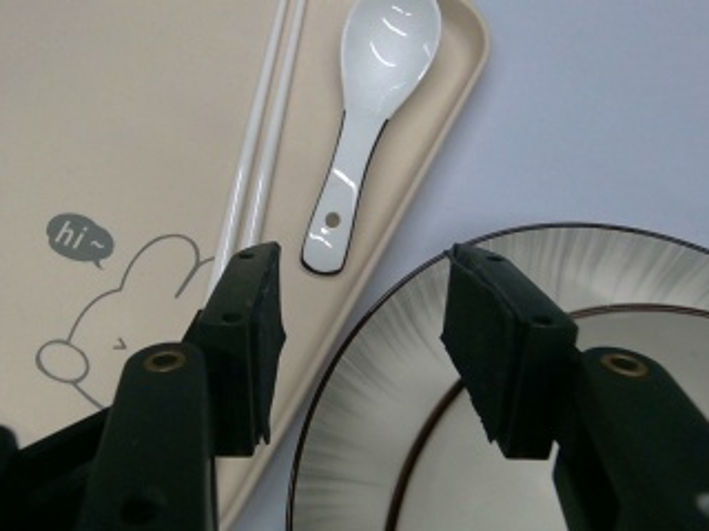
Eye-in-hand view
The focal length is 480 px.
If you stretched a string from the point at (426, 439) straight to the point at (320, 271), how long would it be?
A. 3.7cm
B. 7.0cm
B
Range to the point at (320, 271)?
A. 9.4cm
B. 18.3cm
B
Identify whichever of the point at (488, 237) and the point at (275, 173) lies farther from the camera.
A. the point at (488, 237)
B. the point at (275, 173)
B
